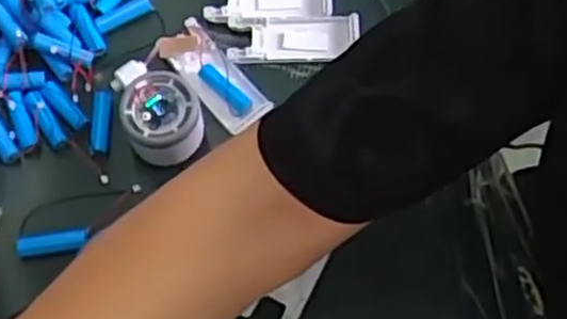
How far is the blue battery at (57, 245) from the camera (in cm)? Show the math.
Endpoints: (16, 249), (89, 238)
Real size ≈ 5.4 cm
Size in pixels = √((89 - 16)² + (249 - 238)²) = 74 px
Focal length ≈ 760 px
Distance from the camera = focal length × real size / size in pixels = 760 × 5.4 / 74 = 55.5 cm
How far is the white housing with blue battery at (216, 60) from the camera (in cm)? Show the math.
Endpoints: (175, 35), (254, 123)
Real size ≈ 9.3 cm
Size in pixels = √((254 - 175)² + (123 - 35)²) = 118 px
Distance from the camera = focal length × real size / size in pixels = 760 × 9.3 / 118 = 59.9 cm
